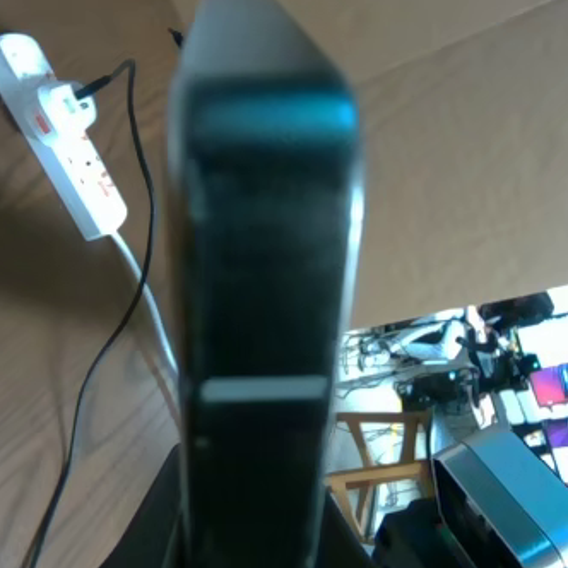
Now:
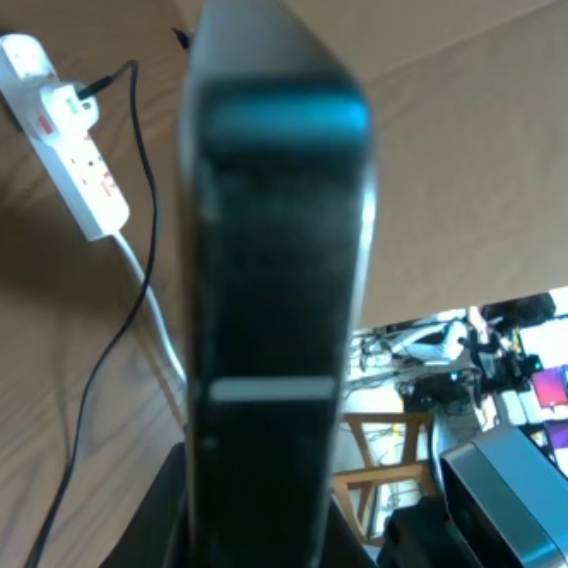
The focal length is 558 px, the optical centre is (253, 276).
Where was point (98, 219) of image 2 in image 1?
[96, 219]
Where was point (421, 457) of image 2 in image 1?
[420, 456]
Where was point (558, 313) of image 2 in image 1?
[556, 313]
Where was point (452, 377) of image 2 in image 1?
[450, 376]
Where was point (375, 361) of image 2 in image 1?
[373, 361]
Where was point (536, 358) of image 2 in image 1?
[534, 357]
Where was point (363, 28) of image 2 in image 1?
[361, 27]
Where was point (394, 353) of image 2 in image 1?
[392, 352]
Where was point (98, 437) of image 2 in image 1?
[95, 436]
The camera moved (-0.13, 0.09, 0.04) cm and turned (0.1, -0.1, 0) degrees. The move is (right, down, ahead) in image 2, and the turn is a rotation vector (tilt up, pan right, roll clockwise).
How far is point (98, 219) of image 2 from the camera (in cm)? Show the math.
Same point in image 1: (96, 219)
Lens distortion: small
Without the rotation = (96, 219) rotated by (-0.1, 0.1, 0) degrees = (97, 220)
Shift in x = 97 - 98 = -1 px, too small to triangulate
Estimated depth ≈ 55.5 cm
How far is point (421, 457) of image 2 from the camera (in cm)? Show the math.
Same point in image 1: (420, 456)
Lens distortion: small
Without the rotation = (420, 456) rotated by (-0.1, 0.1, 0) degrees = (421, 457)
Shift in x = 421 - 421 = 0 px, too small to triangulate
Estimated depth ≈ 201.3 cm
